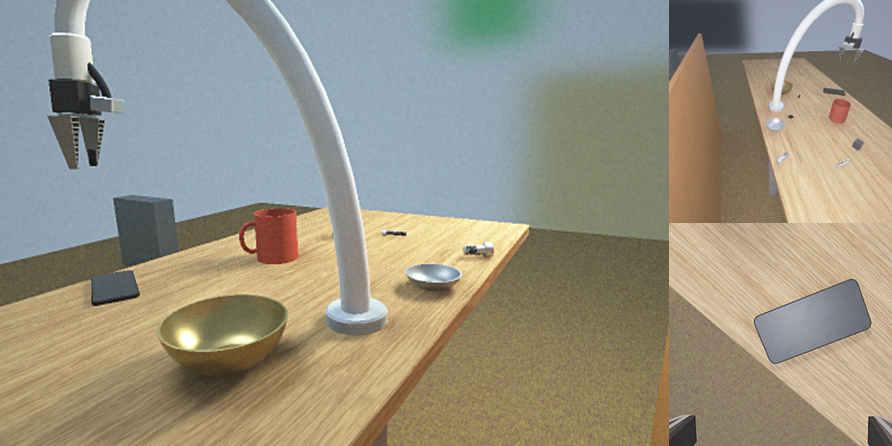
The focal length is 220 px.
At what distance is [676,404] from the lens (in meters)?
1.352

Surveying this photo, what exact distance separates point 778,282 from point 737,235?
0.082 meters

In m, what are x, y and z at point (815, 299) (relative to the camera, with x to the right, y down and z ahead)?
(0.049, -0.048, 0.298)

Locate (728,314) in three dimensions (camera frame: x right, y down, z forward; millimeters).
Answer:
(-73, -28, 320)

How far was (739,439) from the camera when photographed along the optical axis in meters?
1.352

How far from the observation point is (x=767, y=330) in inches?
12.19

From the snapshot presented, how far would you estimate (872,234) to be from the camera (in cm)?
28.8

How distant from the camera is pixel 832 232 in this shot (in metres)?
0.292

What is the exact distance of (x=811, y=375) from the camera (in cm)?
32.2

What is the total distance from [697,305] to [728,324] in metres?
0.050

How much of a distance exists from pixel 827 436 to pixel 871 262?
4.076 feet

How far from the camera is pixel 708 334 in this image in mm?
1277

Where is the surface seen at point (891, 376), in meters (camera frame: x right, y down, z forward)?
(0.162, 0.061, 0.312)

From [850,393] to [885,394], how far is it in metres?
0.051

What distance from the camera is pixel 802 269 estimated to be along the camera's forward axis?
0.302m

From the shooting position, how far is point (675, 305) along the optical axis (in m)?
1.270
